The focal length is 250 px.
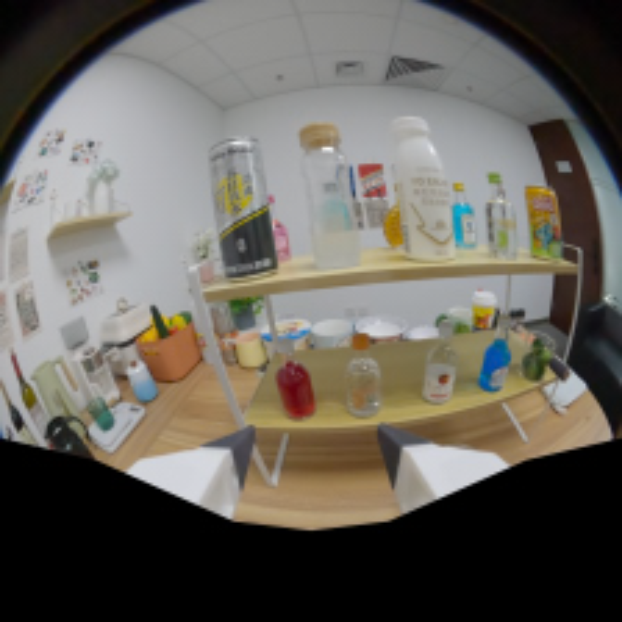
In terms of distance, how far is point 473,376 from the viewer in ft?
0.909

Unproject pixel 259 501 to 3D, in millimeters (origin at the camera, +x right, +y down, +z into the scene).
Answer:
(-81, 298, 289)

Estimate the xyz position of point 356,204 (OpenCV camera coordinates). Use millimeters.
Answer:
(372, -886, 1816)

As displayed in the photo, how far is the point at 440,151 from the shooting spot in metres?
1.539

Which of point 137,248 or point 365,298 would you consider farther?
point 365,298

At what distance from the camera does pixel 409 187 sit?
181mm

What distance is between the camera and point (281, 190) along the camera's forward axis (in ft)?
6.020

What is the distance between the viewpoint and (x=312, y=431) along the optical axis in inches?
10.03

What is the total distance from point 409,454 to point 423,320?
2.224 m

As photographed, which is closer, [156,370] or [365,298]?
[156,370]

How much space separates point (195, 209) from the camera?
139.5 cm

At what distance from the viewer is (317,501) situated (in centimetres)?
28.4

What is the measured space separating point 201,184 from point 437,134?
2.034m

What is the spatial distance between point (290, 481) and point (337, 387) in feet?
0.623

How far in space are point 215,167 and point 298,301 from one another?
6.417 ft

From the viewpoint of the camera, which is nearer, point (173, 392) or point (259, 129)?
point (173, 392)

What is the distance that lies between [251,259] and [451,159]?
2.282 metres

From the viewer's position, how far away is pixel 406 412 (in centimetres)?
25.0

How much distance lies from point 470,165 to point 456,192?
7.007 ft

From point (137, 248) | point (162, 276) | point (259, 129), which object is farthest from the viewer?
point (259, 129)

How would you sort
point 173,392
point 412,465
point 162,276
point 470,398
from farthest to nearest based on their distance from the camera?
point 162,276 → point 173,392 → point 470,398 → point 412,465

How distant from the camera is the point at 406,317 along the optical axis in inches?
82.08

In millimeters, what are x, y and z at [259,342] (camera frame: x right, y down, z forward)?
(-149, 88, 689)
